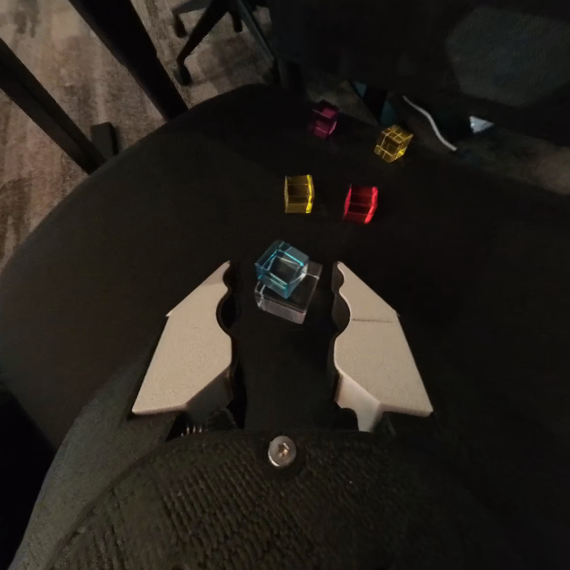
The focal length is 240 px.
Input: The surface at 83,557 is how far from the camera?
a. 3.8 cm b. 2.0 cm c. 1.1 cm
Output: a. 3.8 cm
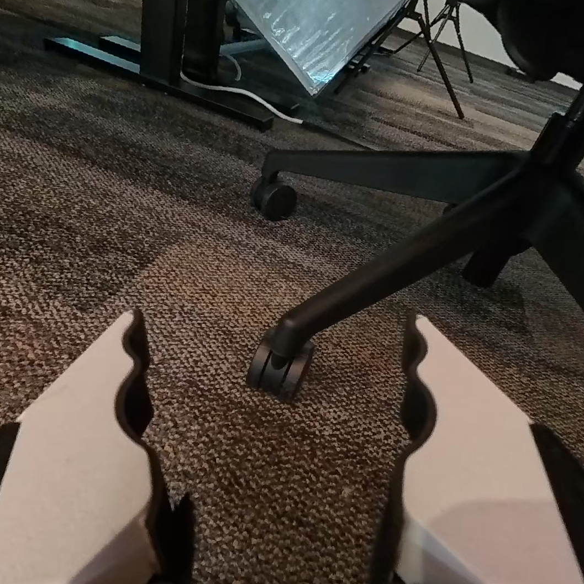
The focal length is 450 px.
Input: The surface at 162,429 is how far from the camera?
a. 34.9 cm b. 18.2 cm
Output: a. 34.9 cm
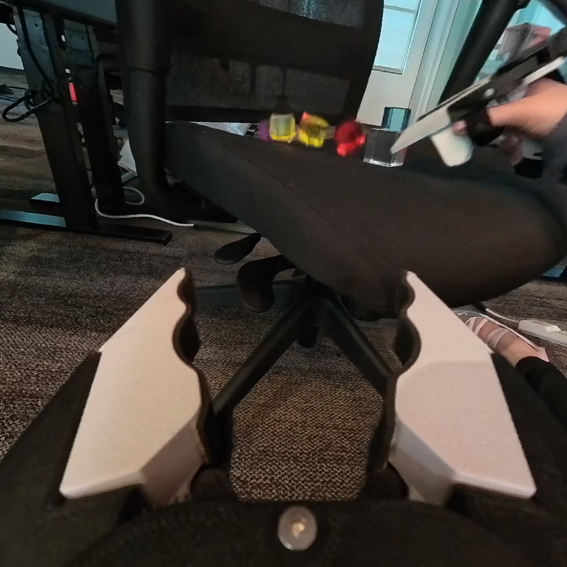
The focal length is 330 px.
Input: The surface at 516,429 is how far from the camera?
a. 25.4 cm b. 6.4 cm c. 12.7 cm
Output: b. 6.4 cm
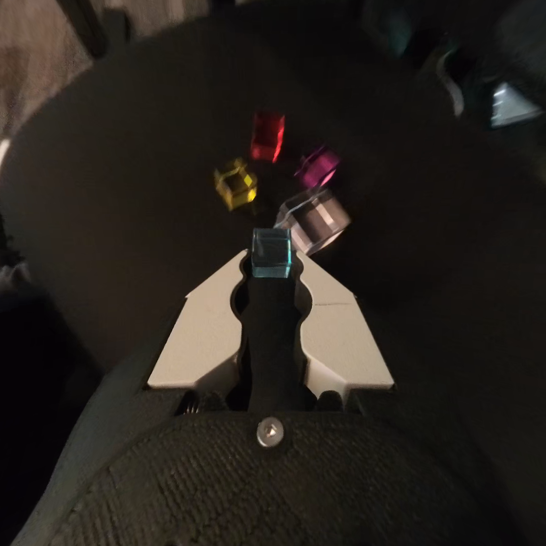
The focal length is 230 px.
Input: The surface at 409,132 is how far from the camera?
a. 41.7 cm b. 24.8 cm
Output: b. 24.8 cm
